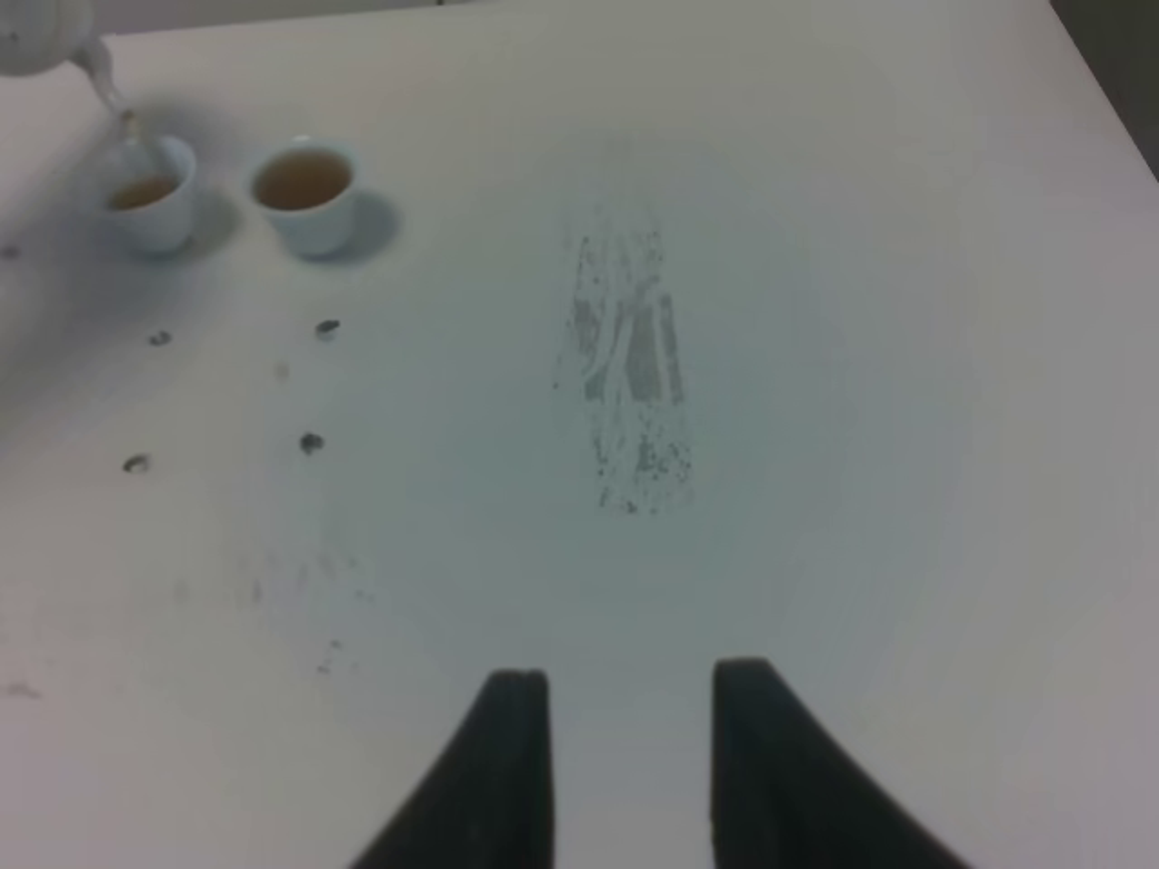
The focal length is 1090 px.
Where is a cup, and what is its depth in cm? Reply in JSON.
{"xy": [303, 185], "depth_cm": 52.5}
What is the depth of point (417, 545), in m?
0.423
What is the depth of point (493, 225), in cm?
54.2
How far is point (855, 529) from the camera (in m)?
0.418
